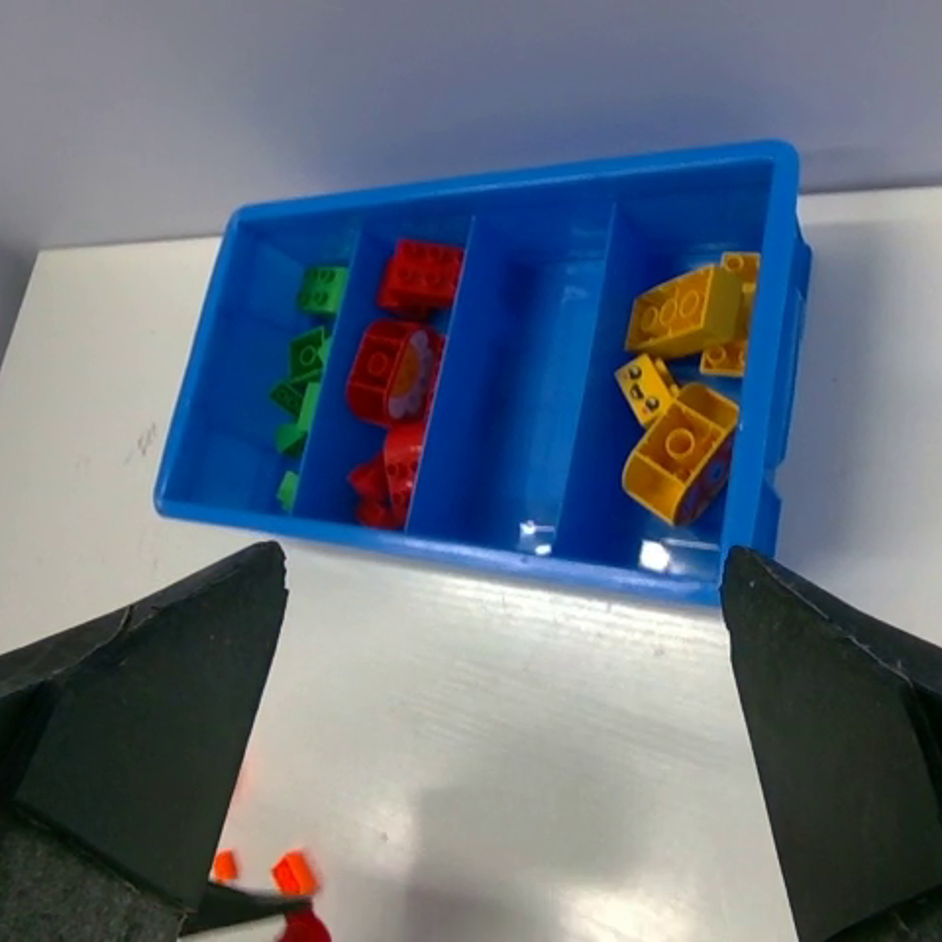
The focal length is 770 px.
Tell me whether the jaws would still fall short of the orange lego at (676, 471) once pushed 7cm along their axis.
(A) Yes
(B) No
A
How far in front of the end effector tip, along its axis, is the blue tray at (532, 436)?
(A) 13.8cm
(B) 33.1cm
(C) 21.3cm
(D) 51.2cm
C
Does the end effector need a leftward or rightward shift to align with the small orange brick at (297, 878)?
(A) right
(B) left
B
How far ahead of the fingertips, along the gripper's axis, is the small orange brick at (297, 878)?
1.7cm.
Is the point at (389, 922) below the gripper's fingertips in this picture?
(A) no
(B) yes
B
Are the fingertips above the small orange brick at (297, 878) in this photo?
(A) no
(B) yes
B
